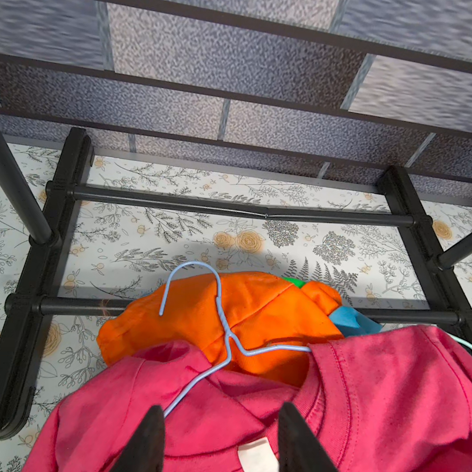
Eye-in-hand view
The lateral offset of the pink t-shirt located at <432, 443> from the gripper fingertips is 16.2cm right.
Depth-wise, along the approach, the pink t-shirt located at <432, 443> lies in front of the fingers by 7.5cm.
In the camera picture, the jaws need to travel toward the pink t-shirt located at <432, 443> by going down.
